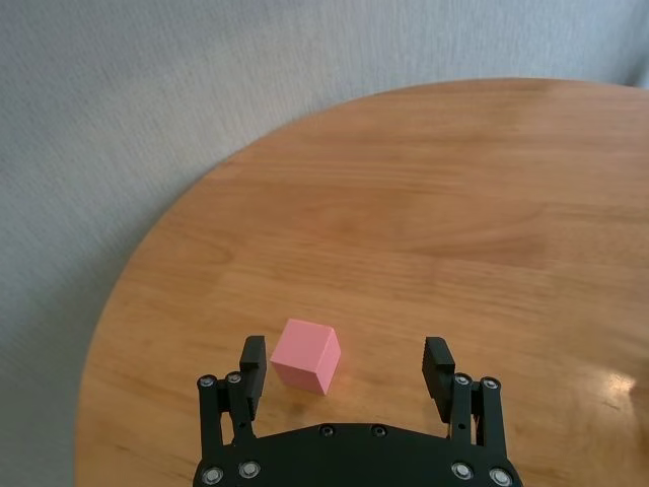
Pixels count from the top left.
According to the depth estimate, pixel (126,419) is 25.5 cm from the camera.
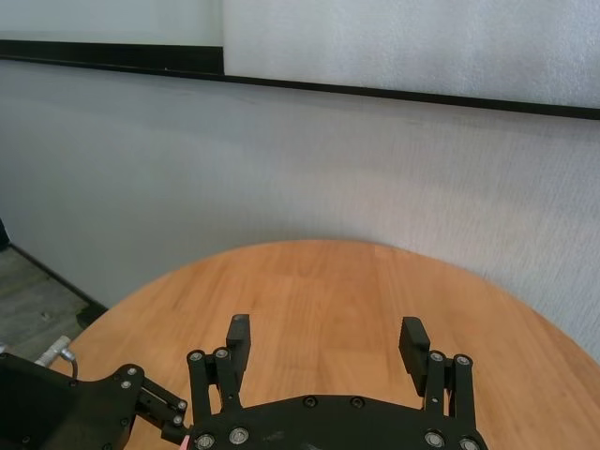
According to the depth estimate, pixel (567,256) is 47.3 cm from the camera.
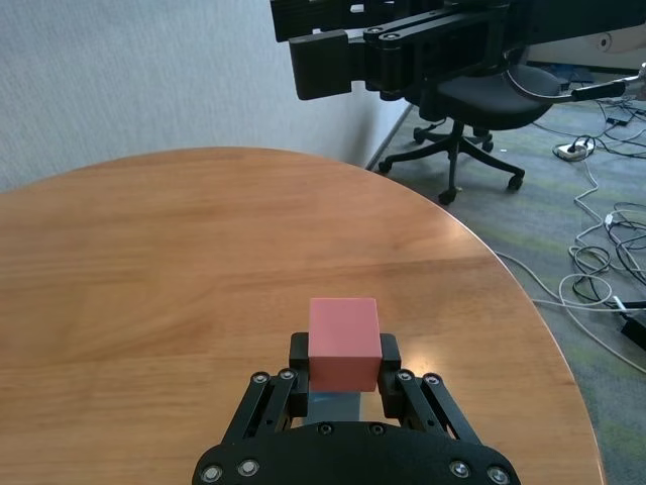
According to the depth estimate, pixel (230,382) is 25.6 cm from the camera.
